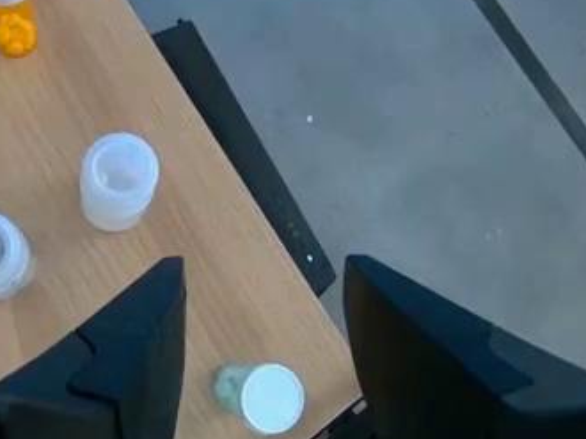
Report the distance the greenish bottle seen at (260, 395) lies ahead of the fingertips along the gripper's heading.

3.4 inches.

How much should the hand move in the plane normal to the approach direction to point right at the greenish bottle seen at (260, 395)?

Right: 0.2 inches and down: 4.1 inches.

